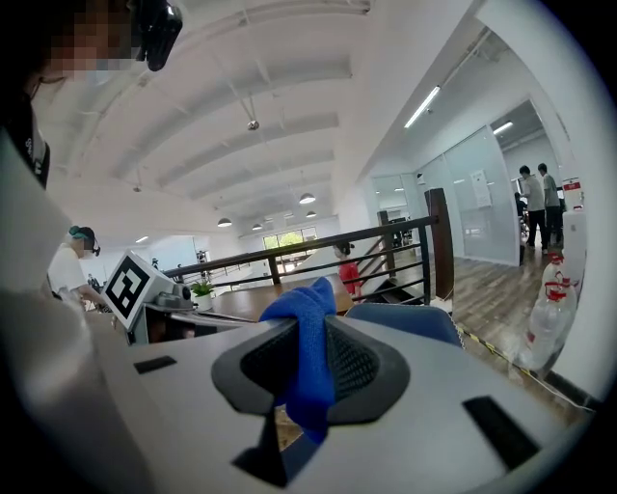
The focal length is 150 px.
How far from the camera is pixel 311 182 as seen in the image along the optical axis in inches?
220.72

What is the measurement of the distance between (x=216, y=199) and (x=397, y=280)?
6.416m

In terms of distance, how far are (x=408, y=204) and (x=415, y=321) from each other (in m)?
4.230

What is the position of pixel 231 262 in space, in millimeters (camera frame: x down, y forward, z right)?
(145, 1212, -710)

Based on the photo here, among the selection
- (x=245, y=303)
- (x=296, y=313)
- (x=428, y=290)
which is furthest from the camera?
(x=428, y=290)

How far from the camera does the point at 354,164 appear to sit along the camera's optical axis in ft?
9.479

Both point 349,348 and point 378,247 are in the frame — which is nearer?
point 349,348

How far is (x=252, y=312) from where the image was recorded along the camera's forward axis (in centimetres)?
68.2

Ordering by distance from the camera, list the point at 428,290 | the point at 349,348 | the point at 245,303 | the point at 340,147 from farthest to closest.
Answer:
the point at 340,147, the point at 428,290, the point at 245,303, the point at 349,348

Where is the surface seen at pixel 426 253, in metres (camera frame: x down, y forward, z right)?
(0.061, 1.163, 1.089)

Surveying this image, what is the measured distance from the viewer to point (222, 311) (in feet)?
2.415

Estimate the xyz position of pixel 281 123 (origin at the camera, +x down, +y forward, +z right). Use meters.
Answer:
(-2.788, 2.701, -0.678)

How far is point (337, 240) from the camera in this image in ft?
3.847

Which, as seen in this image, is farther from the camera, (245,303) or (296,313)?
(245,303)

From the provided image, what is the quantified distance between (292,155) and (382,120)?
3.071 m

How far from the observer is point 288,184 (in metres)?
5.367

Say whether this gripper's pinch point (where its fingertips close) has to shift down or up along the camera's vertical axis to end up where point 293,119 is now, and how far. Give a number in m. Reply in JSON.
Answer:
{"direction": "up", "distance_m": 2.919}

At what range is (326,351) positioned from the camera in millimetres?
94

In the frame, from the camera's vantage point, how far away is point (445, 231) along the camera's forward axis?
3.643 ft

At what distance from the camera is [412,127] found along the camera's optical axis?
2.452 meters

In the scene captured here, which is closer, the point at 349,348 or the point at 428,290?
the point at 349,348

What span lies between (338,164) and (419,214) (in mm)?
2759

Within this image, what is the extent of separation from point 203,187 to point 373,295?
5701 millimetres

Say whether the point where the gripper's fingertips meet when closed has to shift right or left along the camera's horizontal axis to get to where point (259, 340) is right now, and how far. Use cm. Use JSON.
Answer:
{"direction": "left", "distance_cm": 2.0}

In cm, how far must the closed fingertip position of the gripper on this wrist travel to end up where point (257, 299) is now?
86.4

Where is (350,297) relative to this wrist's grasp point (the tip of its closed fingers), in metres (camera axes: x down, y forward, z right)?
(0.183, 0.537, 0.191)

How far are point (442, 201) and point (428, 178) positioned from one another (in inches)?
110.64
